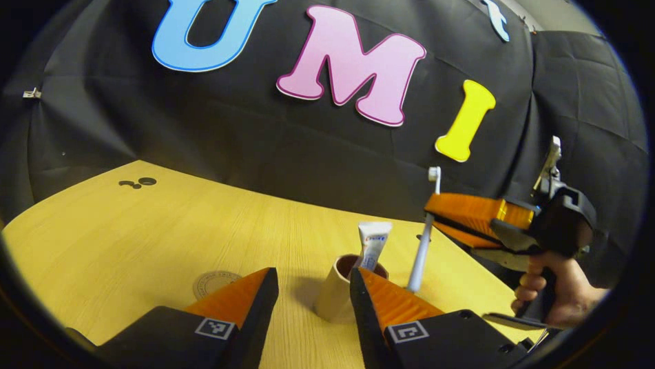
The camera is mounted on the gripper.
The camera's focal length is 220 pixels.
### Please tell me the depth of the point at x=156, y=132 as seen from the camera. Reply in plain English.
The range from the camera to the point at x=156, y=132 is 48.7 cm.

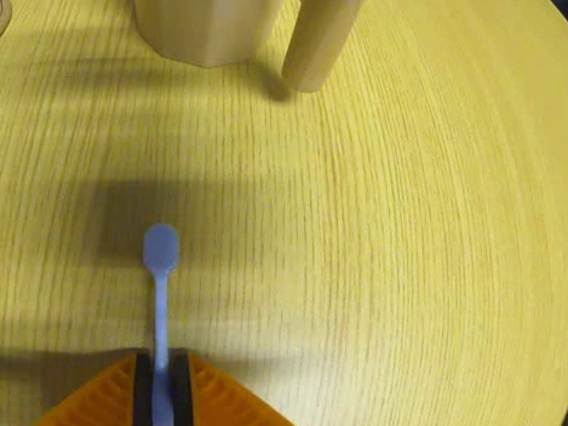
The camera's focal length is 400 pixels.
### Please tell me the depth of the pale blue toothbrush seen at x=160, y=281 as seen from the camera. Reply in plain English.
The range from the camera to the pale blue toothbrush seen at x=160, y=281 is 14.3 cm.

